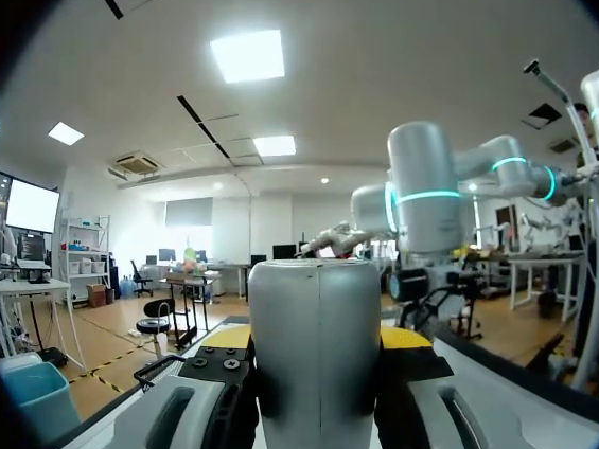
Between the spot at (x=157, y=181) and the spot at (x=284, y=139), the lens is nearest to the spot at (x=284, y=139).
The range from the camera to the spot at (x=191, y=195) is five hundred two centimetres.
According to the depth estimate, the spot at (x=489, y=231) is three hundred sixty-seven centimetres from the camera.
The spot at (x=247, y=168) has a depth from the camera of four hundred five centimetres.
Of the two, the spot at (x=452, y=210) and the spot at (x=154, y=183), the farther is the spot at (x=154, y=183).
